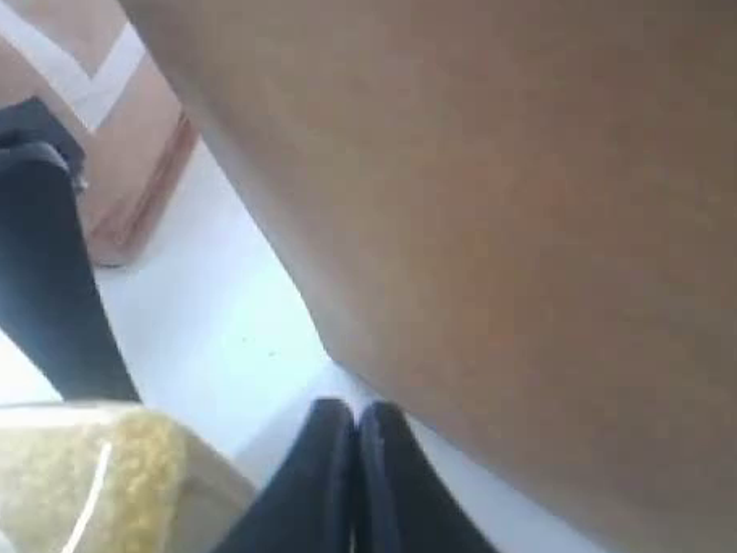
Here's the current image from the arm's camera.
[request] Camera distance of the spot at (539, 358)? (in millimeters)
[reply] Approx. 139 mm
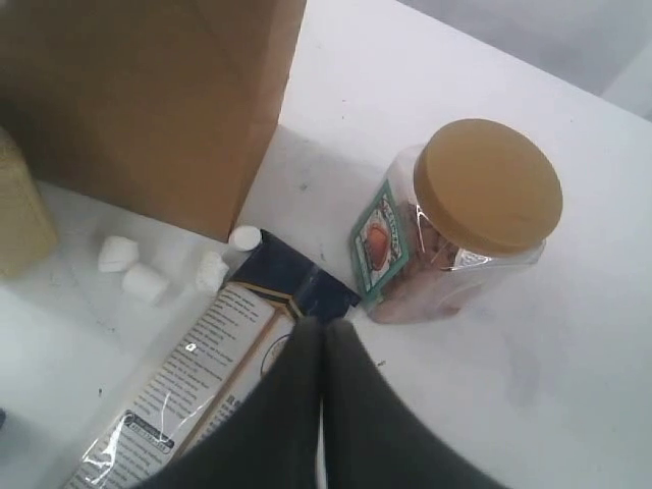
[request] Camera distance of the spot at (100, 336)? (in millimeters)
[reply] Approx. 367 mm
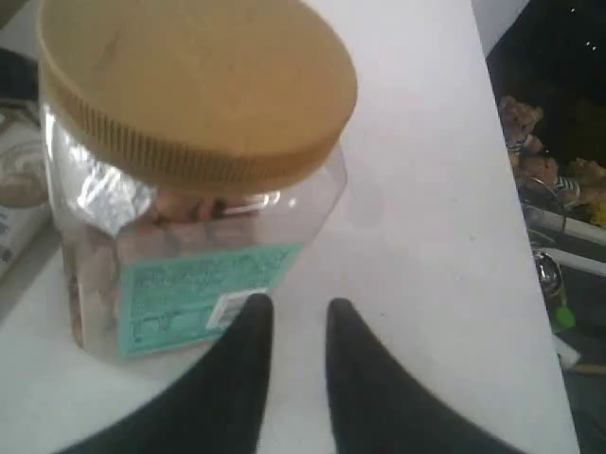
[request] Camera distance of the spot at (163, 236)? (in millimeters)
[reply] Approx. 144 mm
